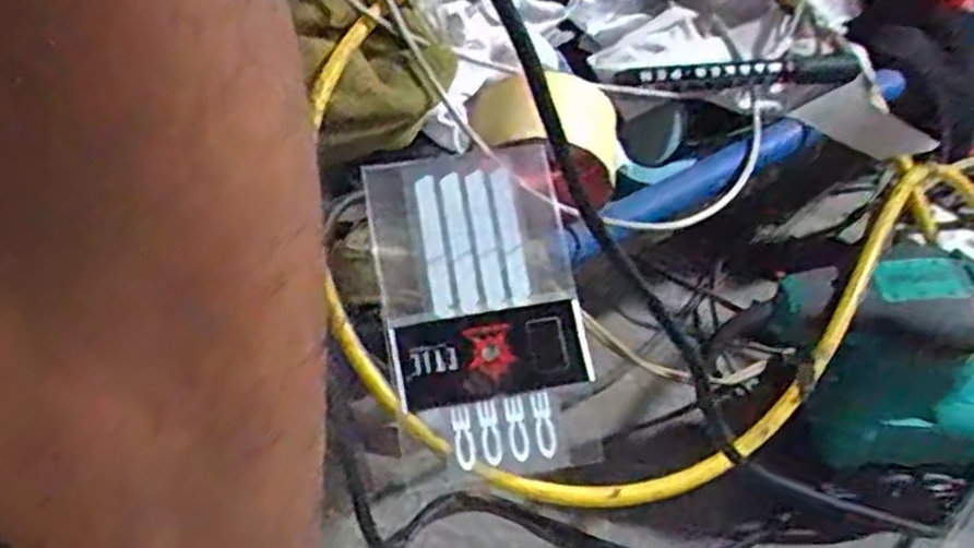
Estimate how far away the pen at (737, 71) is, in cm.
51.3
